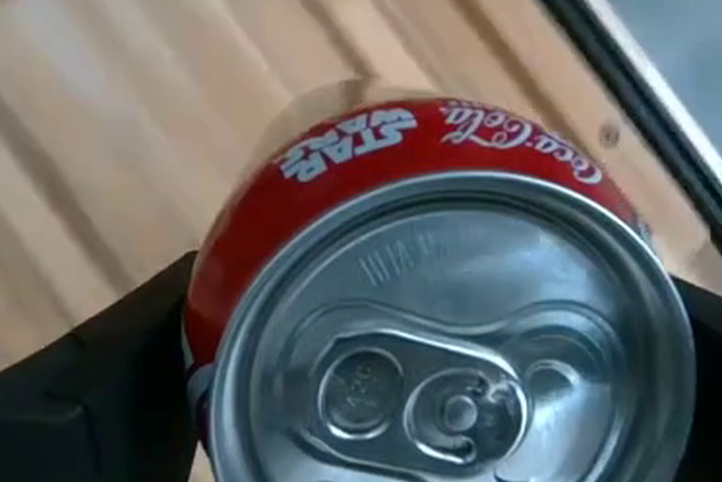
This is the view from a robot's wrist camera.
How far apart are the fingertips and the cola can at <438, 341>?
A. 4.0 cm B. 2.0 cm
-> A. 4.0 cm
